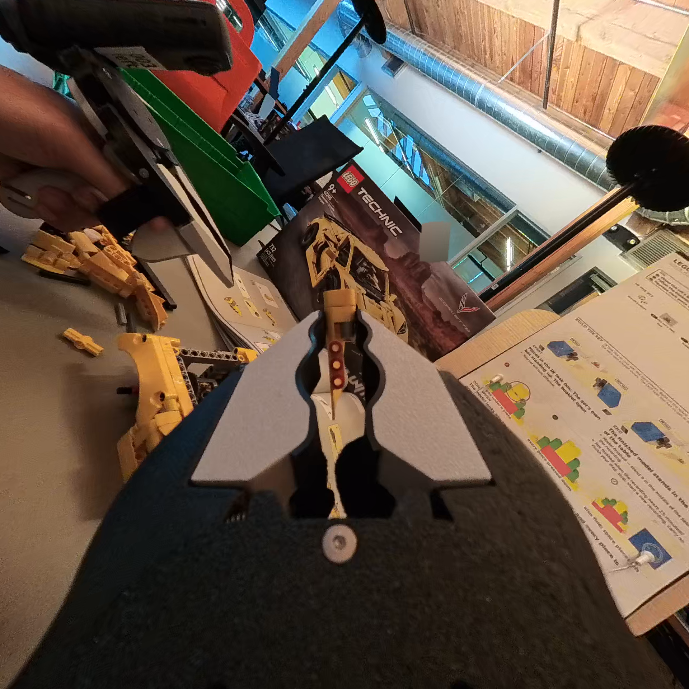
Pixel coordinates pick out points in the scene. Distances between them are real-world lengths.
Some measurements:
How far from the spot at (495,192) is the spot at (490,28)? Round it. 181 centimeters.
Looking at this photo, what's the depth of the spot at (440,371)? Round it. 10 centimeters.
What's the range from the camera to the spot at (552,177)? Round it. 340 centimeters.
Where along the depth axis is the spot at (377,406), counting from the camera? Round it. 8 centimeters.
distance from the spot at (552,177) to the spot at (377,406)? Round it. 458 centimeters.
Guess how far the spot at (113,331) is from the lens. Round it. 24 centimeters.
